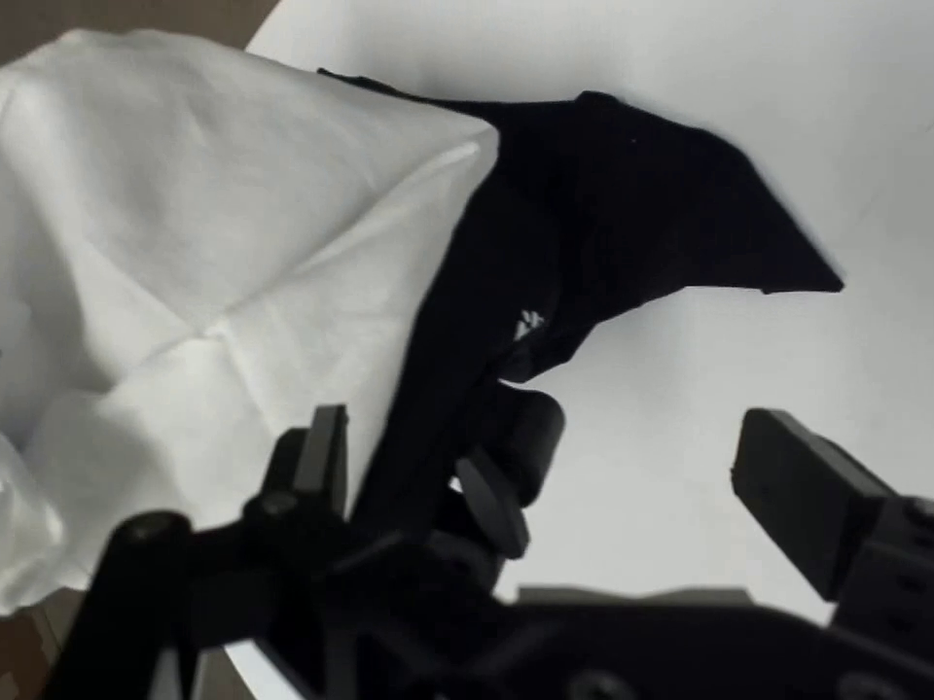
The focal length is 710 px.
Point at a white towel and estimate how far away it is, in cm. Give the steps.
Pixel: (194, 205)
Opposite edges: (69, 585), (250, 56)
Size in the image = sqrt((250 - 69)^2 + (585 - 56)^2) = 559 px
Real size ≈ 19.5 cm
Depth = focal length * real size / size in the image = 710 * 19.5 / 559 = 24.8 cm
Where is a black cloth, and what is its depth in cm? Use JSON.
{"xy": [626, 212], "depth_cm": 39.2}
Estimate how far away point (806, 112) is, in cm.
37.8
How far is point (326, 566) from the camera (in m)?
0.098
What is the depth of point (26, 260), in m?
0.245
